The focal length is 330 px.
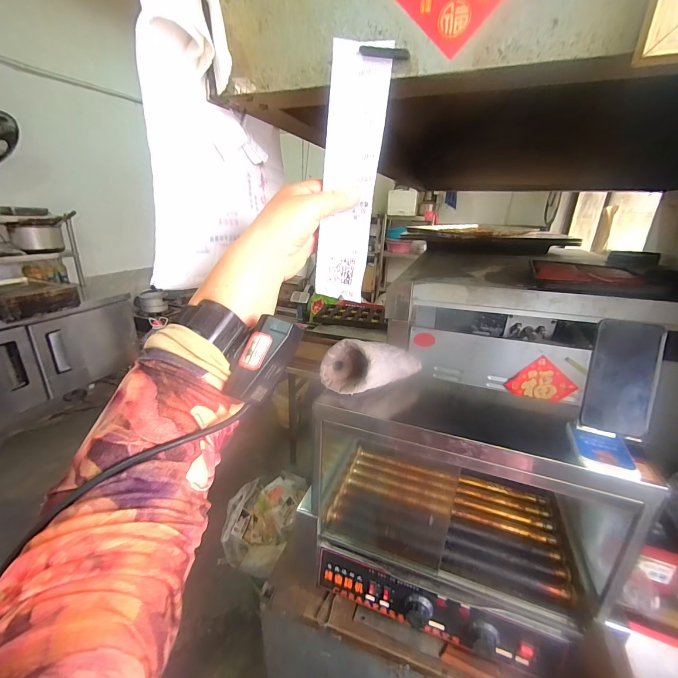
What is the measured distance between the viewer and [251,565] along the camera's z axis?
110.9 centimetres

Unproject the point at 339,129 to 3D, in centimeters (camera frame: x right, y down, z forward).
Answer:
(0.1, -19.7, 30.9)

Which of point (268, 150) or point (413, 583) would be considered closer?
point (268, 150)

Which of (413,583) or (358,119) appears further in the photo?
(413,583)

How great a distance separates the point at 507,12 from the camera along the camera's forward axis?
0.822ft

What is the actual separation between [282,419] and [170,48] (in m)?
2.189

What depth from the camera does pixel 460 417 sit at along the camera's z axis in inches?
23.16

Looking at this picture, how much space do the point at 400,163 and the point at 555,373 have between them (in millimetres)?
1046

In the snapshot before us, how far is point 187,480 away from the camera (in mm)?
229

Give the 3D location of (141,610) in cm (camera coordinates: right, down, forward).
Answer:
(-10.5, 14.3, 17.3)

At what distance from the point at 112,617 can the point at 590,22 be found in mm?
475

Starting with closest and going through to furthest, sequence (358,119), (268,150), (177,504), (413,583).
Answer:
1. (177,504)
2. (358,119)
3. (268,150)
4. (413,583)

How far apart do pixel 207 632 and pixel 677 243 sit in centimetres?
225.8

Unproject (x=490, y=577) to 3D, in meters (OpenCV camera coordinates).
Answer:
(0.286, 0.450, 0.619)

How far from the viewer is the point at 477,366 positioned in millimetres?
895

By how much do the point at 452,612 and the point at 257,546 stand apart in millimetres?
793

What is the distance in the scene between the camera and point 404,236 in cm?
175.6

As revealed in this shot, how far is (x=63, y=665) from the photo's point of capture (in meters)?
0.144

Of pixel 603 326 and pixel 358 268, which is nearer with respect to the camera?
pixel 358 268

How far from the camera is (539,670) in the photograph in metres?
0.580

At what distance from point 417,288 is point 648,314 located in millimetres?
512

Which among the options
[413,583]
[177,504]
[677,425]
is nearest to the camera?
[177,504]

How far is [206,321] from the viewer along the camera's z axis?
251 millimetres
